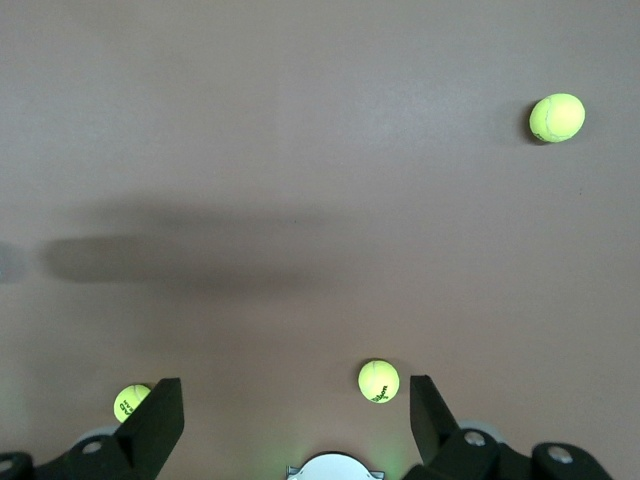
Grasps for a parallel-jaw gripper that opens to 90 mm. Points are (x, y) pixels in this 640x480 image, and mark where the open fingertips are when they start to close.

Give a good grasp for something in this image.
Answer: [[352, 375], [405, 381]]

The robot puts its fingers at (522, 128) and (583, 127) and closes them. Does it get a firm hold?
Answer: Yes

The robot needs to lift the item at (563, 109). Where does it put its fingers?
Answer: [[551, 88], [554, 149]]

